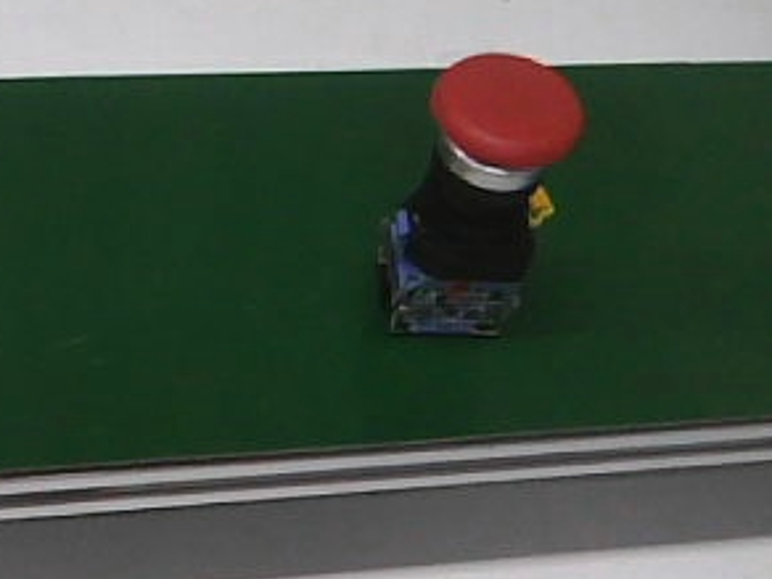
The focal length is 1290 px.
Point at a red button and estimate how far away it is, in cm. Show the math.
Location: (506, 109)
Edges: (432, 111), (582, 111)
Size in the image = 582 − 432 = 150 px
Physical size ≈ 3.7 cm
Depth = focal length × physical size ÷ size in the image = 1290 × 3.7 ÷ 150 = 31.8 cm
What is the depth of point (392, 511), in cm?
42.1
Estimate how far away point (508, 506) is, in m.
0.427
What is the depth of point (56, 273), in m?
0.369
